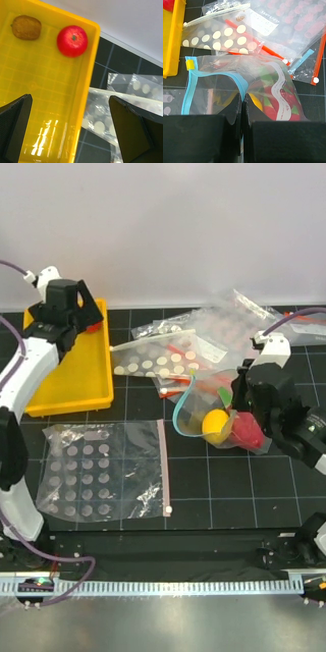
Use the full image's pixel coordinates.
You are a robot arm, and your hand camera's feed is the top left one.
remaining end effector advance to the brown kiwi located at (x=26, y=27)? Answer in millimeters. 207 millimeters along the approach axis.
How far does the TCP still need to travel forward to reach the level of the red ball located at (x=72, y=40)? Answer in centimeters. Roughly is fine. 18 centimeters.
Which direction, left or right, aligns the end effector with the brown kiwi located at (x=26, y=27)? My answer: left.
